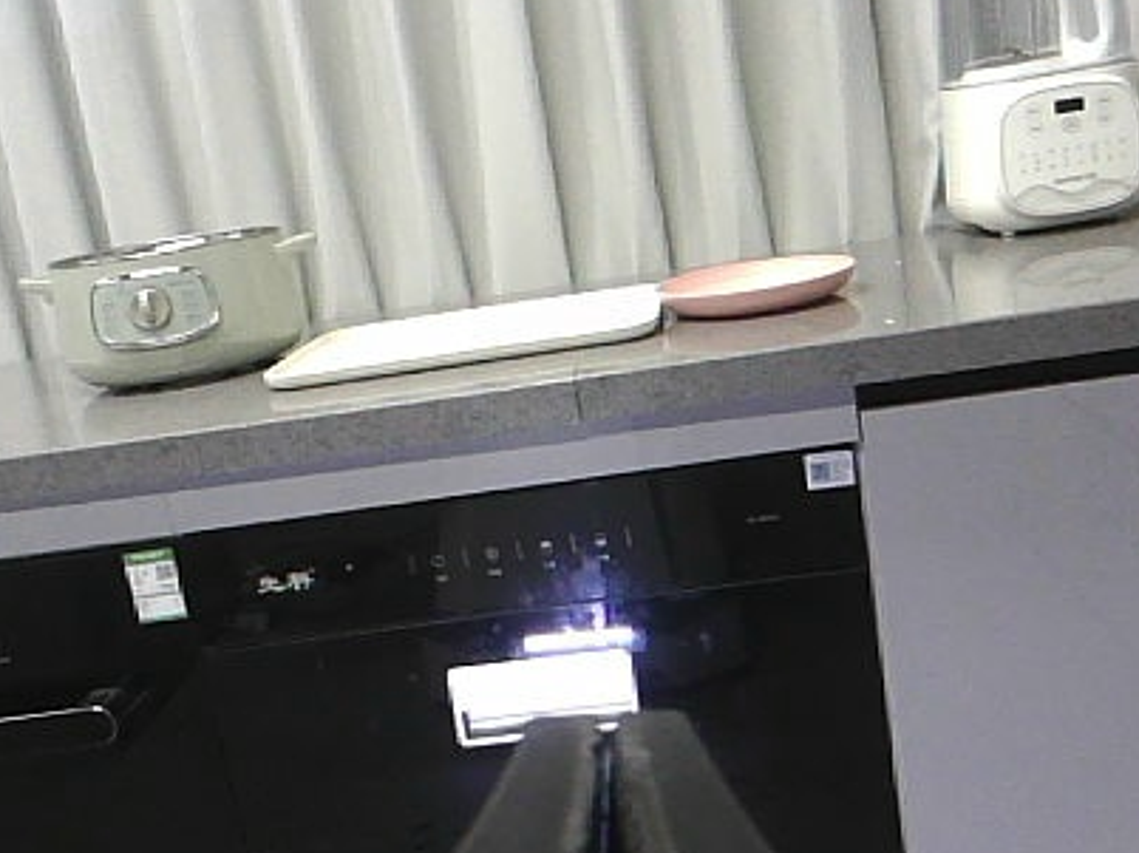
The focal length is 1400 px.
Which vertical edge of the frame is not the closest one to the pot at (171, 310), right or left?
right
To move the pink plate at (789, 281) toward the frame edge it is already nearest, should the wrist yaw right or left?
left
